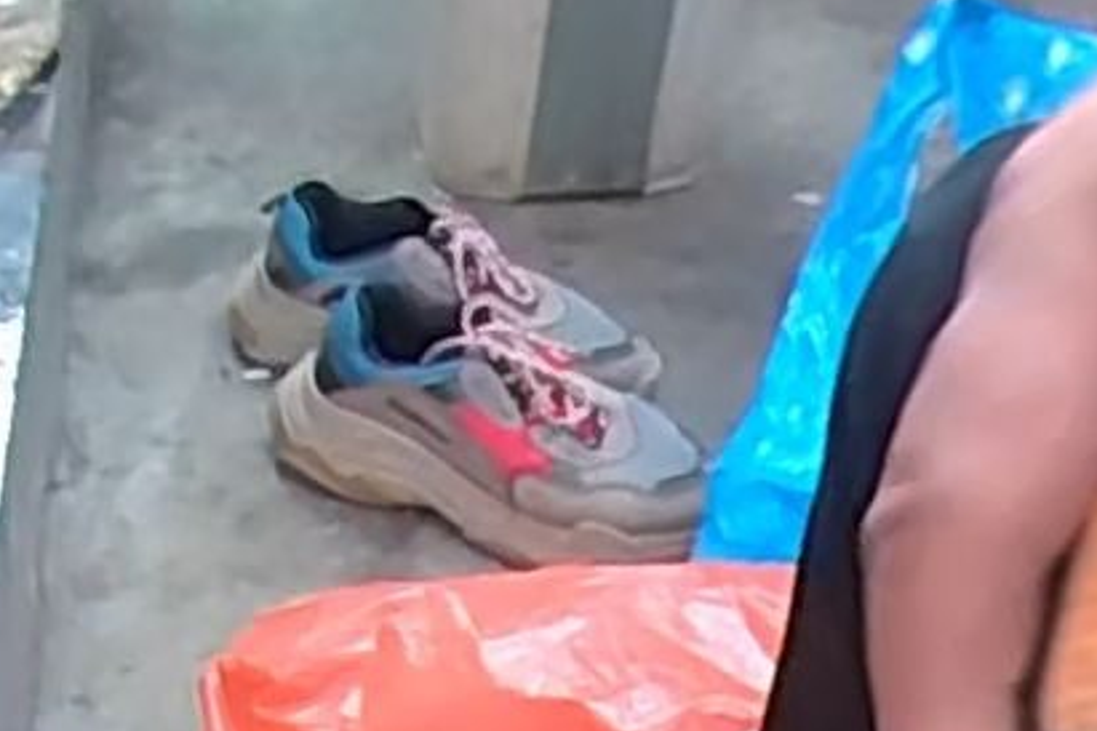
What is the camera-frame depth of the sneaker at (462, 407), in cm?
114.7
